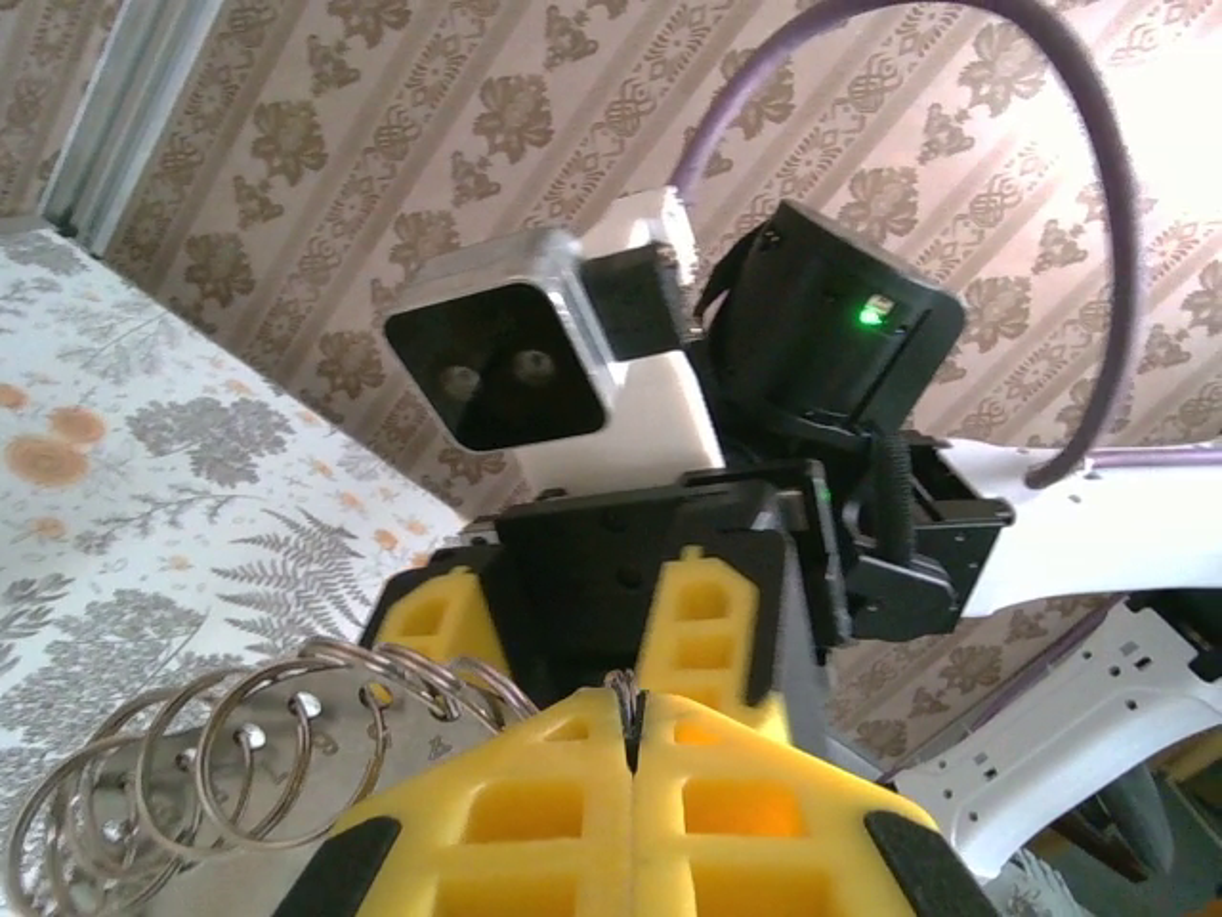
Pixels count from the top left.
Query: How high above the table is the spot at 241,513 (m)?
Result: Approximately 0.000 metres.
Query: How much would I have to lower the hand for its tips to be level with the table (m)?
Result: Approximately 0.300 metres.
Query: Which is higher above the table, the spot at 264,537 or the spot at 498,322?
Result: The spot at 498,322.
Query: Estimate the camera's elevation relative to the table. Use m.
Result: Approximately 0.356 metres.
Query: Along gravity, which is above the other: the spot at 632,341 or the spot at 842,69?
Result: The spot at 842,69.
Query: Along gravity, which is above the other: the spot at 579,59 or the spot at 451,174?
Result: The spot at 579,59.
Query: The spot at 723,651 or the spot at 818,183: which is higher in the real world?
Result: The spot at 818,183.
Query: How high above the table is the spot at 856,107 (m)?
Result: Approximately 0.465 metres.
